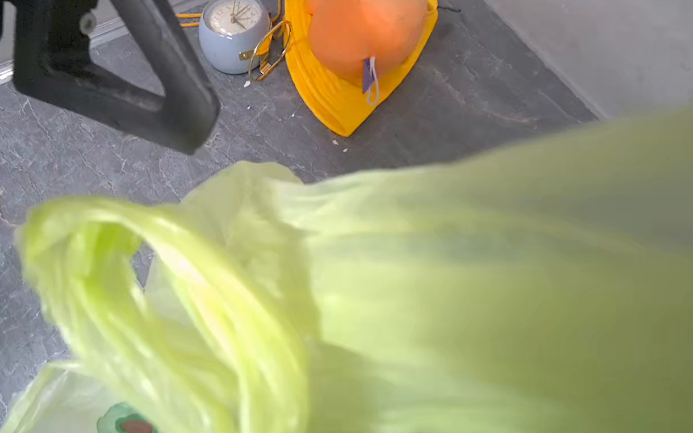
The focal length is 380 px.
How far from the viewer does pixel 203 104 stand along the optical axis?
84 millimetres

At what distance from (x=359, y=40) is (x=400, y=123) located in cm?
10.6

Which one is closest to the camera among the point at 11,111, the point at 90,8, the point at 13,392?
the point at 90,8

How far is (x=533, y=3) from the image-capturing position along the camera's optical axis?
1.710ft

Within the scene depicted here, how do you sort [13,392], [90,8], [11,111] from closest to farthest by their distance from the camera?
[90,8] < [13,392] < [11,111]

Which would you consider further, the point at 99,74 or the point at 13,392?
the point at 13,392

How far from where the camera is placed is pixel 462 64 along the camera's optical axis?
503 mm

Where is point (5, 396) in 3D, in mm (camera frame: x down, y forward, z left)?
(154, 283, 305)

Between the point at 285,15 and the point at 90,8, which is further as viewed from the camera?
the point at 285,15

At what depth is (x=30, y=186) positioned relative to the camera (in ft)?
1.158

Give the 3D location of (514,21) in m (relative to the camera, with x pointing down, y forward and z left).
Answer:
(-0.231, 0.547, -0.202)

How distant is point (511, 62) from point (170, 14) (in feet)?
1.659

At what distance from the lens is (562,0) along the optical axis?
0.497 metres

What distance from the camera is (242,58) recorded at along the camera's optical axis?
42.1 centimetres

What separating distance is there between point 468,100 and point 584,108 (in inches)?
4.83

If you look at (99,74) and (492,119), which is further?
(492,119)

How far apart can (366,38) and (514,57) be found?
8.71 inches

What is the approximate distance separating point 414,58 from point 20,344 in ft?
1.646

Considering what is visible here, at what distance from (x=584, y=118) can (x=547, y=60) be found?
8.4 centimetres

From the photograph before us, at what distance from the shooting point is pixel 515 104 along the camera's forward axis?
49.1cm

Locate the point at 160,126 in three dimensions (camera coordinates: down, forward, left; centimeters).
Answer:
(-2.2, 8.8, 4.7)

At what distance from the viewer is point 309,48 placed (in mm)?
446

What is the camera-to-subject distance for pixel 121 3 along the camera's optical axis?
0.078 meters
